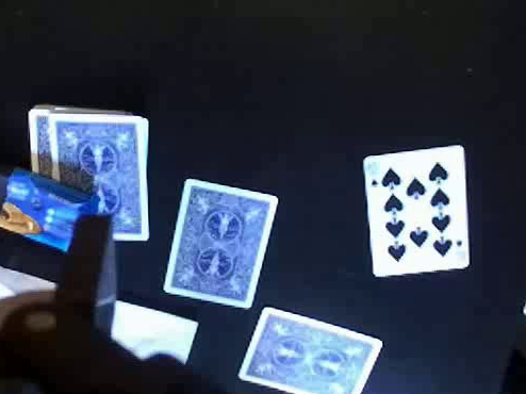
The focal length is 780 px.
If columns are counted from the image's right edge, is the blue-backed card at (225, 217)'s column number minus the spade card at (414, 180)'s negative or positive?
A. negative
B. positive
B. positive

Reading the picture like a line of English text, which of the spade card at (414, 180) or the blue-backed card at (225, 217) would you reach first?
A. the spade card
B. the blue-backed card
B. the blue-backed card

